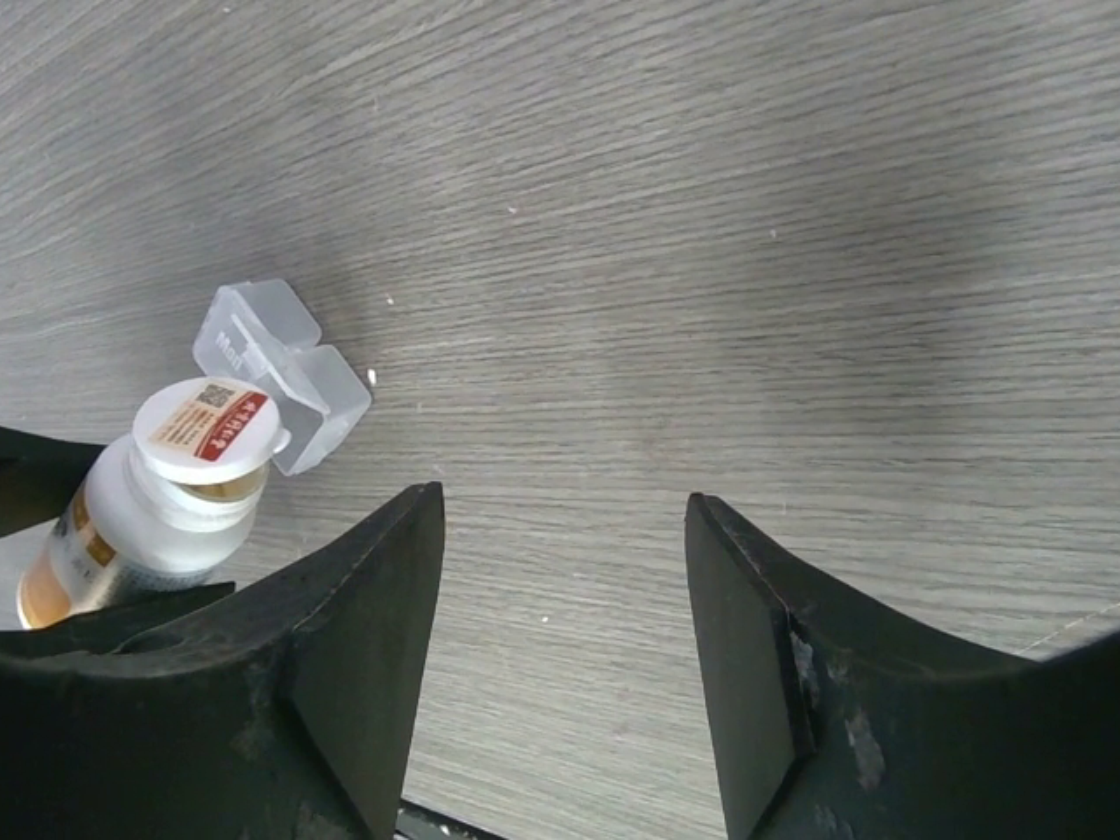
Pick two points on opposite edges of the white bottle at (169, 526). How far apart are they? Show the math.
Actual span ≈ 4.6 cm
Edges: (89, 475), (223, 561)
Apparent span = sqrt((223 - 89)^2 + (561 - 475)^2) = 159 px
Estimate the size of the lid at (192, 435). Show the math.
Actual span ≈ 3.8 cm
Edges: (142, 456), (273, 404)
Apparent span = sqrt((273 - 142)^2 + (456 - 404)^2) = 141 px
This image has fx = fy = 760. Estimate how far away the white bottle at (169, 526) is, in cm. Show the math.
Distance from the camera = focal length * actual span / apparent span = 760 * 4.6 / 159 = 22.0 cm
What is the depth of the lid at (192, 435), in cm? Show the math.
Distance from the camera = focal length * actual span / apparent span = 760 * 3.8 / 141 = 20.5 cm
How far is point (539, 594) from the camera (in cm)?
24.1
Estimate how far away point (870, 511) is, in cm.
17.4
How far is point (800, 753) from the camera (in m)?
0.071
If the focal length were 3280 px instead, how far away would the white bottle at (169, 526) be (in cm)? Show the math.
Distance from the camera = focal length * actual span / apparent span = 3280 * 4.6 / 159 = 94.9 cm
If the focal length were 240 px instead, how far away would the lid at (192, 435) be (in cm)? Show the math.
Distance from the camera = focal length * actual span / apparent span = 240 * 3.8 / 141 = 6.5 cm
